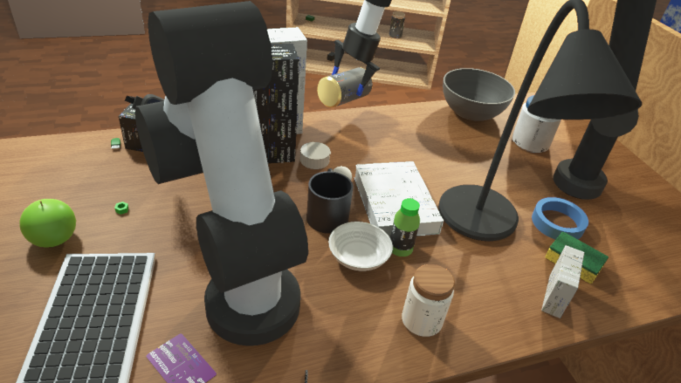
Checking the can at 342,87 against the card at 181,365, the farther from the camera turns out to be the can.
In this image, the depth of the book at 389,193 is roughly 0.968m.
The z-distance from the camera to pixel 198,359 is 0.711m.
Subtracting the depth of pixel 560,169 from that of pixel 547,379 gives 0.429m.
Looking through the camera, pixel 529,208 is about 1.023m away.
